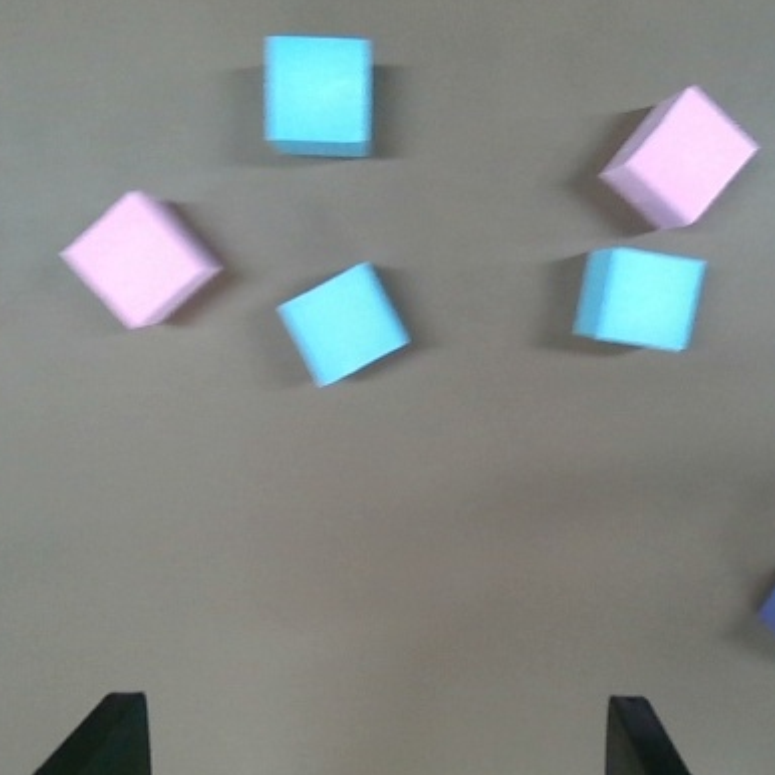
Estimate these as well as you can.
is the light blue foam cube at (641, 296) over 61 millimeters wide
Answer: yes
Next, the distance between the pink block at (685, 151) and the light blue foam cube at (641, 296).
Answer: roughly 94 millimeters
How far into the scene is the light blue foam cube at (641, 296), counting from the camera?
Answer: roughly 513 millimeters
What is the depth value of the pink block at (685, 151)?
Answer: roughly 496 millimeters
